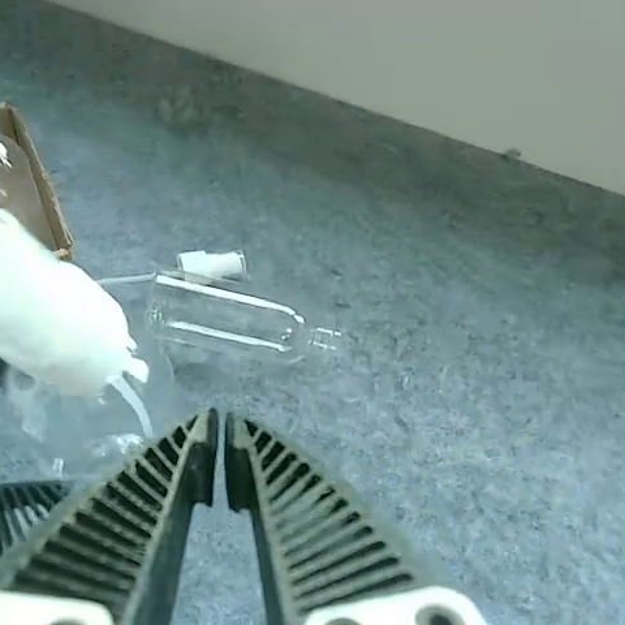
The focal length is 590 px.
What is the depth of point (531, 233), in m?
0.430
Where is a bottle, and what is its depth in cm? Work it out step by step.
Location: (205, 313)
Opposite edges: (150, 301), (339, 339)
Apparent size = sqrt((339 - 150)**2 + (339 - 301)**2) = 193 px
True size ~ 12.0 cm
Depth = focal length * true size / apparent size = 590 * 12.0 / 193 = 36.7 cm
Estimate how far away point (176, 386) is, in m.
0.334
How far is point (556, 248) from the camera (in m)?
0.424
